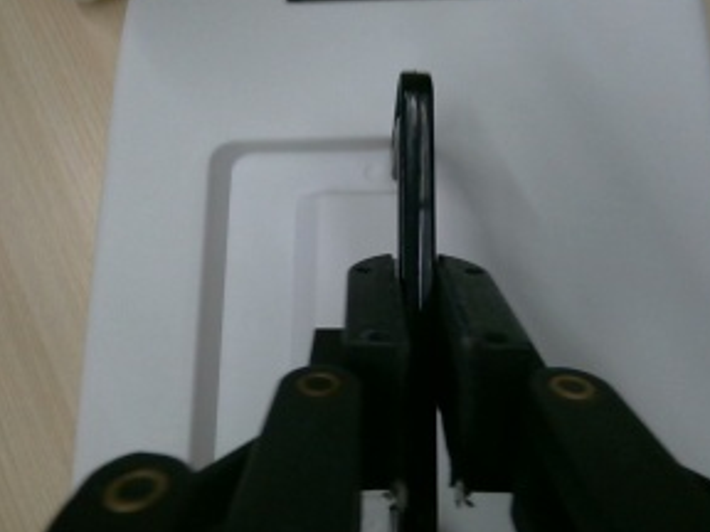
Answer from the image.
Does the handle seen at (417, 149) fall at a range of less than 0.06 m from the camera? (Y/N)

N

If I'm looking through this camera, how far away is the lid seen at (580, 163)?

0.146 m

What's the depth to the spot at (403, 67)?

0.152 m

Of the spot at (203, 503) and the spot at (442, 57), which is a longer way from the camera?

the spot at (442, 57)

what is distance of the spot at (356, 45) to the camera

0.154 m

